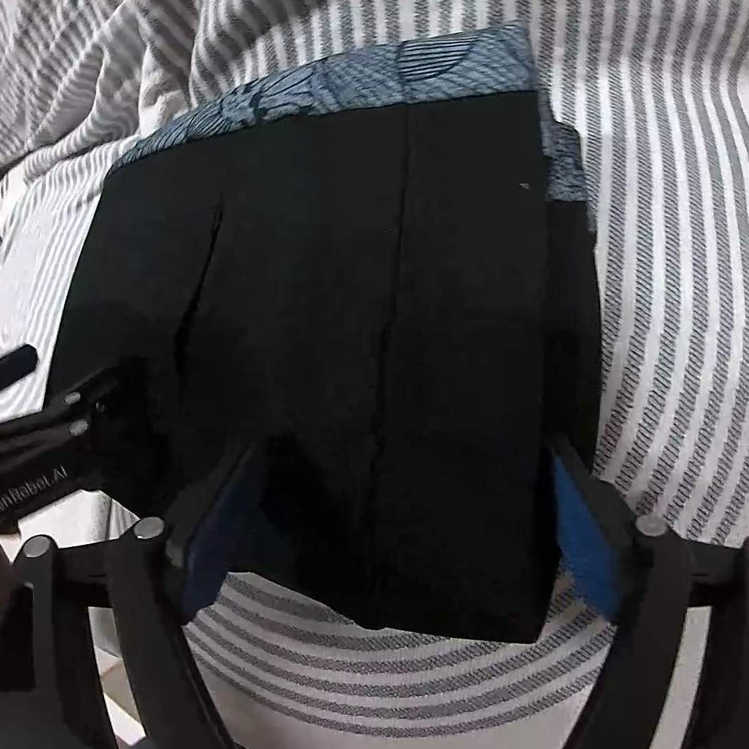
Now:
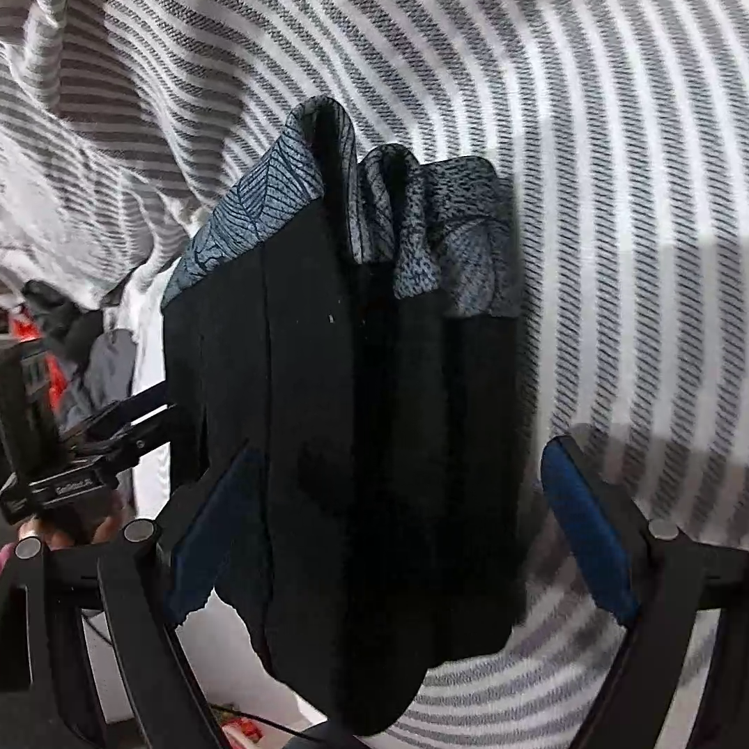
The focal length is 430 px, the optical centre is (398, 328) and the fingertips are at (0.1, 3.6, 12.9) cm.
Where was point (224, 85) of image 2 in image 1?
out of view
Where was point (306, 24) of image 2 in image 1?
out of view
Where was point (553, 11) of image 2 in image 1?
[627, 67]
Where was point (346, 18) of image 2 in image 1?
out of view
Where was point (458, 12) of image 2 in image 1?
[573, 32]
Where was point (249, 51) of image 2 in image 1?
out of view
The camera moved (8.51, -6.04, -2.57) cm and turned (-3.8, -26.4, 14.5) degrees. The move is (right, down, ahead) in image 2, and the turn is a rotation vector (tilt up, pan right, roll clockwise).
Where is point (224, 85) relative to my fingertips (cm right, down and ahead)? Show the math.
Same point in image 1: out of view, so can't triangulate
Estimated depth ≈ 18.8 cm
Right of the camera ≈ -9.2 cm
Down from the camera ≈ -13.0 cm
From the fingertips = (right, down, depth) − fingertips = (-9.2, -13.0, 18.8) − (0.1, 3.6, 12.9) = (-9.3, -16.6, 5.9) cm
Between the fingers? no
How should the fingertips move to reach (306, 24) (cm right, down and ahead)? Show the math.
Same point in image 1: out of view, so can't triangulate
Estimated depth ≈ 14.9 cm
Right of the camera ≈ -4.0 cm
Down from the camera ≈ -13.3 cm
From the fingertips = (right, down, depth) − fingertips = (-4.0, -13.3, 14.9) − (0.1, 3.6, 12.9) = (-4.1, -16.9, 2.0) cm
Between the fingers? no
